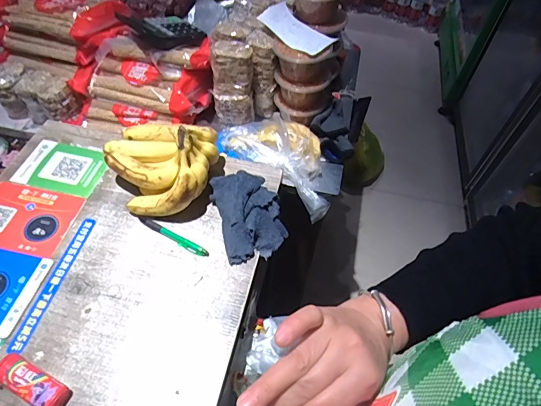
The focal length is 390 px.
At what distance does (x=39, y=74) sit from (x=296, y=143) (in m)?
0.56

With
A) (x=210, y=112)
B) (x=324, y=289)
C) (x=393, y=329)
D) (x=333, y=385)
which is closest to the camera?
(x=333, y=385)

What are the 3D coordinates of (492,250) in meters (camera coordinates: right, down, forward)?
(0.561, 0.119, 0.975)

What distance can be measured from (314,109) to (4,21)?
2.287 feet

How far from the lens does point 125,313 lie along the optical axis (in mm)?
553

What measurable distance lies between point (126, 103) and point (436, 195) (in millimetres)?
1547

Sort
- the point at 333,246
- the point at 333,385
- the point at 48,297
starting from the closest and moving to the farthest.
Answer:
the point at 333,385 < the point at 48,297 < the point at 333,246

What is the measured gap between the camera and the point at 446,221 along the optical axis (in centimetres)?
178.9

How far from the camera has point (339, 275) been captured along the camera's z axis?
157.8 centimetres

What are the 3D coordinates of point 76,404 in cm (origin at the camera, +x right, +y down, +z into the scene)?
(-24.1, 25.1, 48.1)

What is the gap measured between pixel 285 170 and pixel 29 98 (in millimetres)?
545

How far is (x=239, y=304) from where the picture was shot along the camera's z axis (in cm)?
56.8

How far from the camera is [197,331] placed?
540 millimetres

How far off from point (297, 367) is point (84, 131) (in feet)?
2.25

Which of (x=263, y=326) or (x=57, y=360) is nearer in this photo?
(x=57, y=360)

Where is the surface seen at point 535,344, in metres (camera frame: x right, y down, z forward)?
(0.133, 0.071, 0.194)

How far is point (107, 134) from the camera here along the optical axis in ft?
2.48

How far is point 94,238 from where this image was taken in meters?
0.62

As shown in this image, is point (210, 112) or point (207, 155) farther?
point (210, 112)

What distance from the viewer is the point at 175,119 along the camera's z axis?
80.1 cm

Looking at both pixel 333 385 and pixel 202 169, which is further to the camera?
pixel 202 169

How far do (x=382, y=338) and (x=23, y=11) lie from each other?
94.4 cm

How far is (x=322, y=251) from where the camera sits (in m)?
1.62
